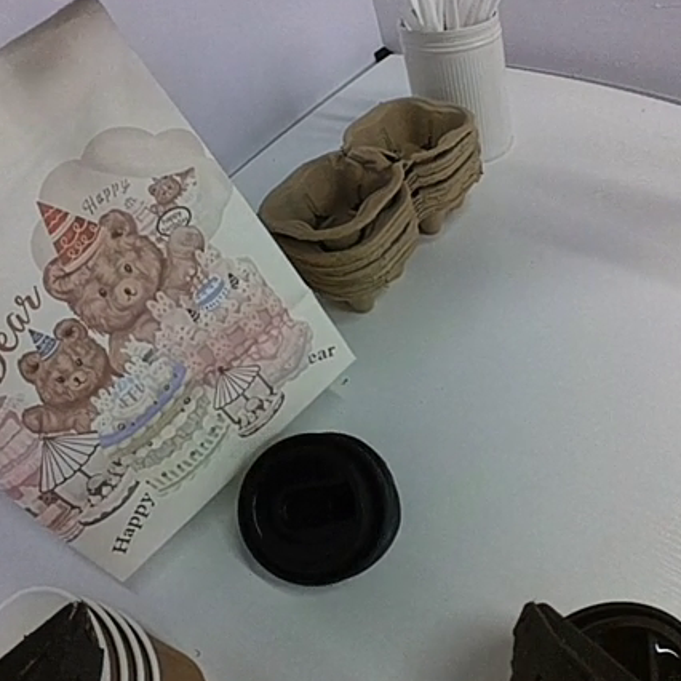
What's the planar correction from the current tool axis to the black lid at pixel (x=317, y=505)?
Right 4 millimeters / down 125 millimeters
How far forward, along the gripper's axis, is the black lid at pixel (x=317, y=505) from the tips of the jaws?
186 millimeters
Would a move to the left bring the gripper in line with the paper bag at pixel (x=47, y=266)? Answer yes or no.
Yes
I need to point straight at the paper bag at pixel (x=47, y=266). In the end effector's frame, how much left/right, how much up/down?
Left 134 millimeters / up 23 millimeters
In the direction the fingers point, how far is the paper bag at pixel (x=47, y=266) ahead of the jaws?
186 millimeters
